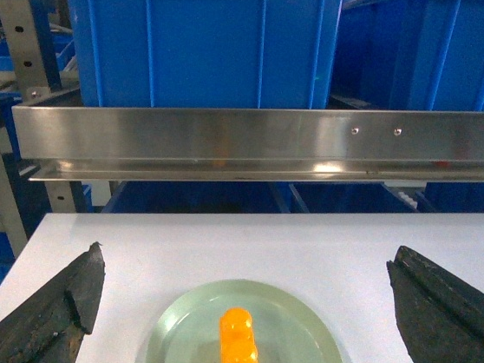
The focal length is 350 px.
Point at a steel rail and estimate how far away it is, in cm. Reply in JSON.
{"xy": [250, 143], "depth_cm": 44.7}
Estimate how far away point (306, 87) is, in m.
0.43
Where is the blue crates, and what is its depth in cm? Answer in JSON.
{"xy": [202, 42], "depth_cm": 40.7}
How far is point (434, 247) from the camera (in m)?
0.49
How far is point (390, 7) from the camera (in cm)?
48.5
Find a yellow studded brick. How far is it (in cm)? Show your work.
Position in the image: (240, 347)
Edges: (219, 348), (256, 346)
Span in pixels = √((256 - 219)² + (348 - 346)²) = 37 px
Real span ≈ 3.2 cm
Distance = focal length · real span / span in pixels = 350 · 3.2 / 37 = 30.3 cm
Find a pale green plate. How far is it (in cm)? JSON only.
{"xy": [181, 335], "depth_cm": 35.6}
